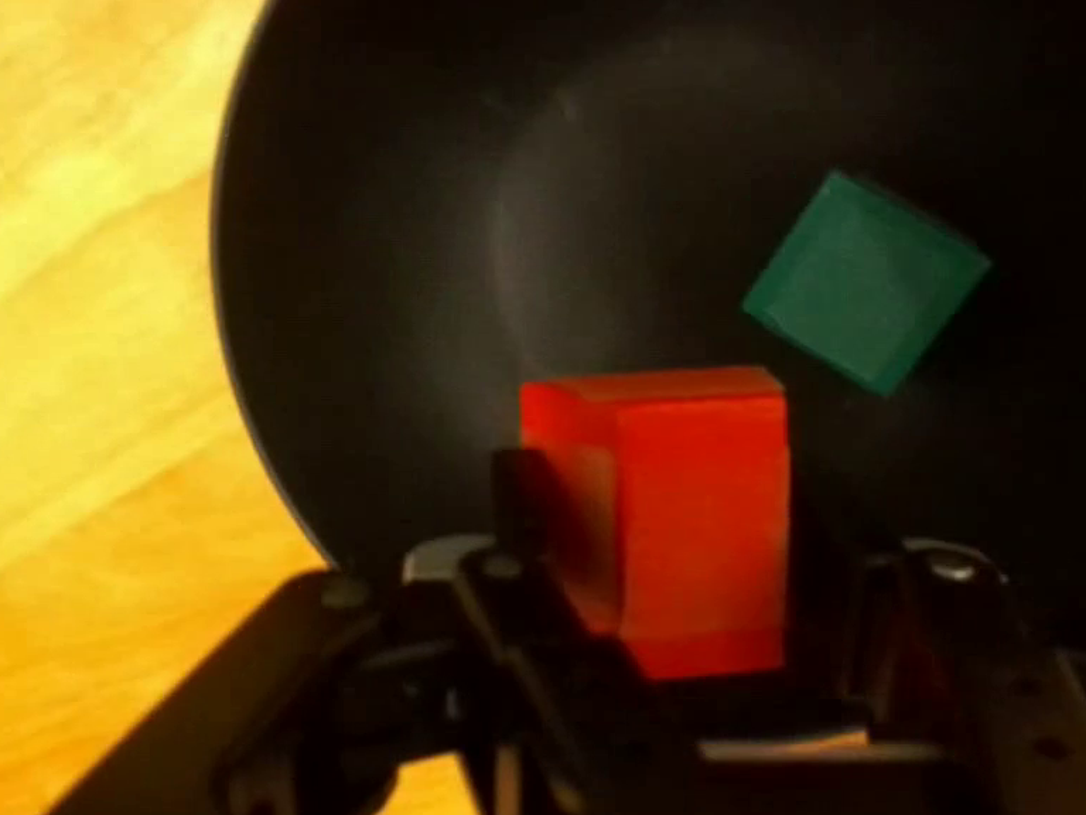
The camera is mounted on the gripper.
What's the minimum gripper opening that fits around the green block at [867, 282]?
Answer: 0.034 m
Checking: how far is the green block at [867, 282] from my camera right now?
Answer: 0.196 m
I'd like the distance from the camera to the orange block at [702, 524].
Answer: 0.139 m
